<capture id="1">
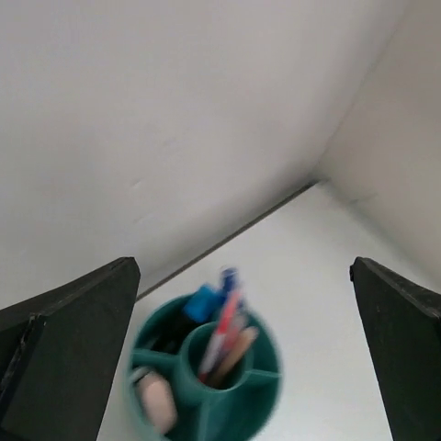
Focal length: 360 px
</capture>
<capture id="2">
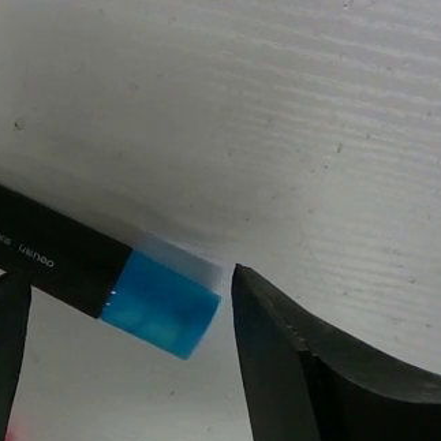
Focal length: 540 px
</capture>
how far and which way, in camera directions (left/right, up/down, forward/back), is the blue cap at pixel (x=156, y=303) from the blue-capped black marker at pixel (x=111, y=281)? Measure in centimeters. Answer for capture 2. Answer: 1.4 cm right; 0.7 cm down; 0.1 cm forward
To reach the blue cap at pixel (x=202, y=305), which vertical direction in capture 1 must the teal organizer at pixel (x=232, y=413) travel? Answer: up
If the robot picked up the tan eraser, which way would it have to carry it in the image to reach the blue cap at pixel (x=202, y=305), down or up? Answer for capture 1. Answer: up
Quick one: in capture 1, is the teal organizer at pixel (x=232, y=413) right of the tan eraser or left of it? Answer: right
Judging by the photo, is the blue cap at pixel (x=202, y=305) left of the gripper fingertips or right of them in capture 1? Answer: left
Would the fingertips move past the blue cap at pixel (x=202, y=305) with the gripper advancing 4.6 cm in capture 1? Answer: no
